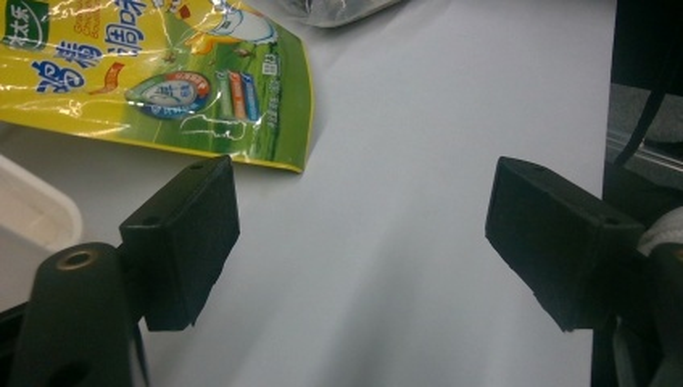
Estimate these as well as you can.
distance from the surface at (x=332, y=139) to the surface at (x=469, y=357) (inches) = 5
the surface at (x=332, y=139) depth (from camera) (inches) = 8
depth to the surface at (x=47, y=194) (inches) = 5
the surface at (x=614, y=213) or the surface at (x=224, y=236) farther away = surface at (x=224, y=236)
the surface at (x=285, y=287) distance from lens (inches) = 6
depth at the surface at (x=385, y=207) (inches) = 7
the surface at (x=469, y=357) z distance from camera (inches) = 6
